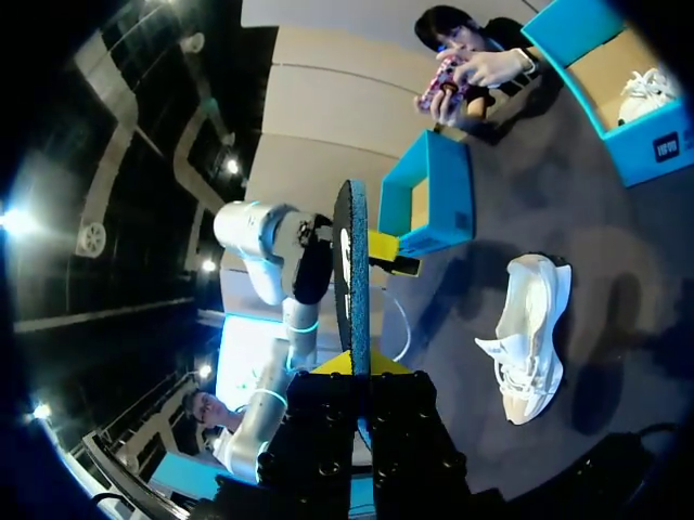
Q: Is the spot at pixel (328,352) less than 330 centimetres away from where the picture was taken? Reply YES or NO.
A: YES
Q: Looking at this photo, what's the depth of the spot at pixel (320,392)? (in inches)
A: The depth is 3.1 inches.
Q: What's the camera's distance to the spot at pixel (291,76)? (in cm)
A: It's 150.5 centimetres away.
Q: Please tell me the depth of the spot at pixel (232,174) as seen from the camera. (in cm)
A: Roughly 448.8 centimetres from the viewpoint.
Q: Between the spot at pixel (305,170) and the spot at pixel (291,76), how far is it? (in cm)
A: About 102.2 centimetres, straight-line.
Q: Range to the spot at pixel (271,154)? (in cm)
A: The spot at pixel (271,154) sits about 202.6 centimetres away.
